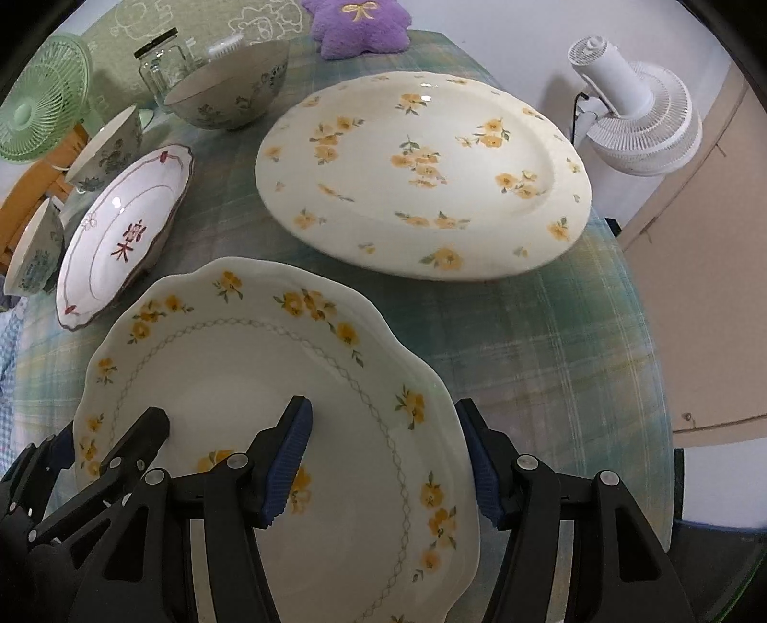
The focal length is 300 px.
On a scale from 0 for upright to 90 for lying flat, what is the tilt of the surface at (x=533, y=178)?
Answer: 47 deg
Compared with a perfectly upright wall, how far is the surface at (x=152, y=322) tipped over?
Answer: 47 deg
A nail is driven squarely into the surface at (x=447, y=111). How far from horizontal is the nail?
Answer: 61 deg
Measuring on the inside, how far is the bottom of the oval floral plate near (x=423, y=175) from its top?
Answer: 3.0 cm
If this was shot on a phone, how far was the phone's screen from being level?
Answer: 22 deg
